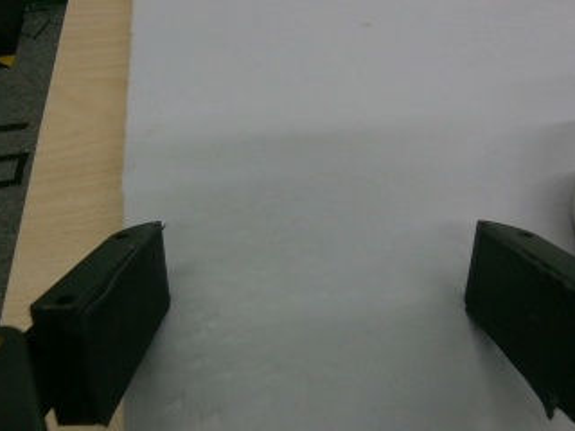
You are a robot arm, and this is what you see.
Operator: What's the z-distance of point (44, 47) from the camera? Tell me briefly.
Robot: About 111.1cm from the camera.
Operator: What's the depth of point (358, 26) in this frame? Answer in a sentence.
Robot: That's 15.9cm.
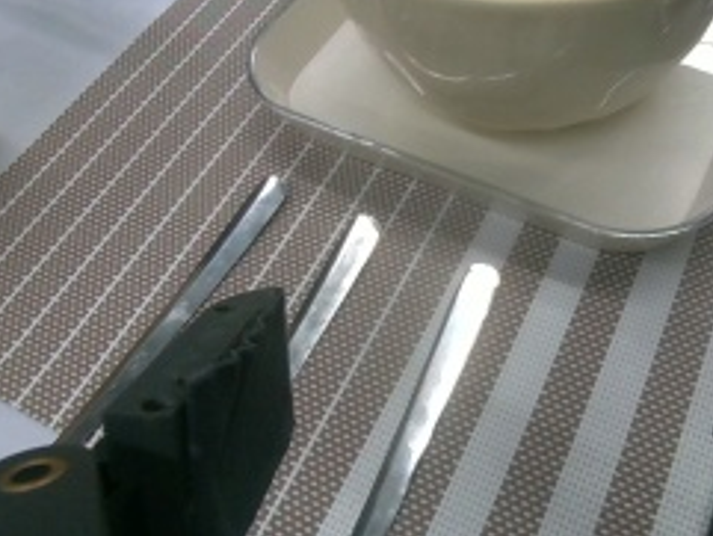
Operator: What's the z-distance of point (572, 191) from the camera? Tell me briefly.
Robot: About 18.0cm from the camera.
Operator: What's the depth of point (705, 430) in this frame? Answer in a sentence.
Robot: That's 14.1cm.
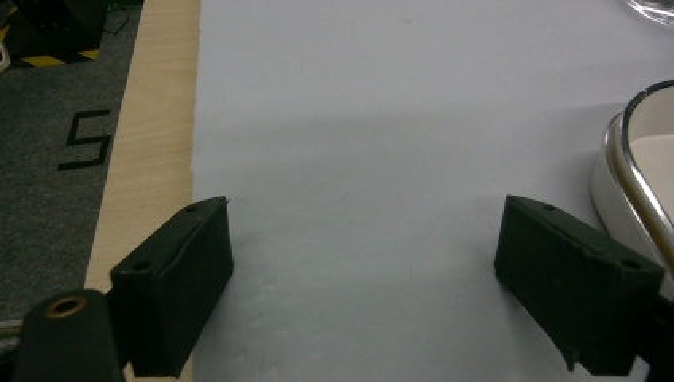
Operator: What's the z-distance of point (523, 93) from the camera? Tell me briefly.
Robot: About 13.7cm from the camera.
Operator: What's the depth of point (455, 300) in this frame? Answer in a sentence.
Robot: That's 8.8cm.
